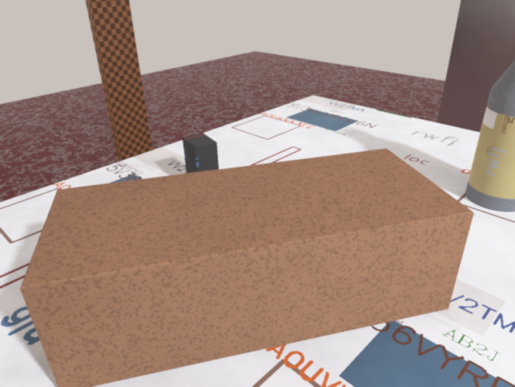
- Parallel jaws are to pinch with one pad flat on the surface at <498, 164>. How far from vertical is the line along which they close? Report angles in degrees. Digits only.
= 90
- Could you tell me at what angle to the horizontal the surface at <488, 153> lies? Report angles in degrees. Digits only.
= 90
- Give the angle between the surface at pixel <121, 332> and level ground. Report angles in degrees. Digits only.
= 90
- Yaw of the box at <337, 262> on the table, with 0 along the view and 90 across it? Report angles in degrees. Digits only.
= 77
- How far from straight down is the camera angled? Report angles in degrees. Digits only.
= 61
